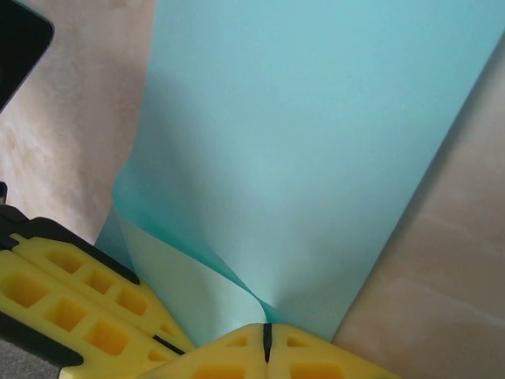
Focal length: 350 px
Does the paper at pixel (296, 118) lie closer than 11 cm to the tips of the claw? yes
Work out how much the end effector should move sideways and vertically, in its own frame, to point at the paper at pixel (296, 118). 0.7 cm to the right, 5.7 cm up
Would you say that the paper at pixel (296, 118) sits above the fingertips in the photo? yes
